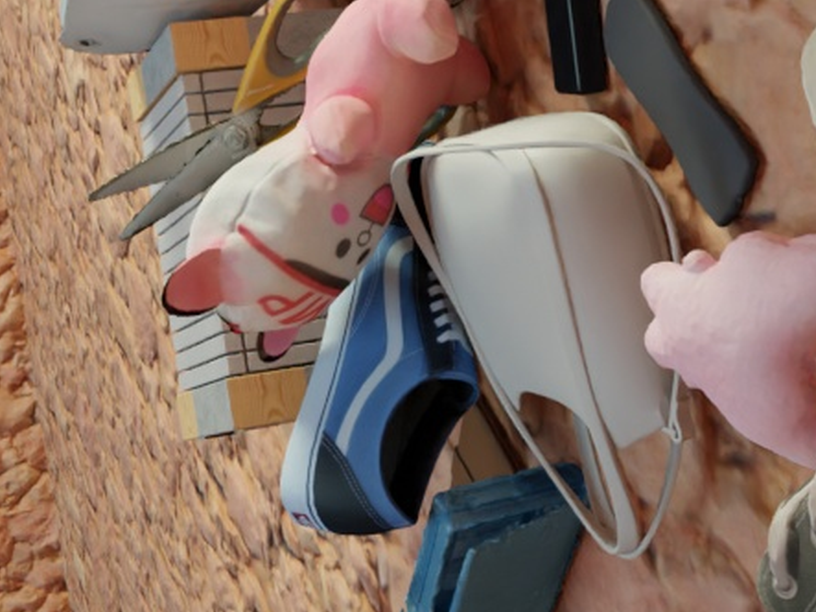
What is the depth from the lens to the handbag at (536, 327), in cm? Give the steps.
Opposite edges: (440, 141), (646, 549)
Physical span parallel to the image plane ≈ 22.0 cm
Apparent span = √((646 − 440)² + (549 − 141)²) = 457 px
Focal length ≈ 1690 px
Distance = focal length × physical span ÷ apparent span = 1690 × 22.0 ÷ 457 = 81.4 cm
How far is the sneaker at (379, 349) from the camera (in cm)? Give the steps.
Opposite edges: (404, 204), (305, 526)
Physical span parallel to the image plane ≈ 18.9 cm
Apparent span = √((404 − 305)² + (526 − 204)²) = 337 px
Distance = focal length × physical span ÷ apparent span = 1690 × 18.9 ÷ 337 = 94.8 cm
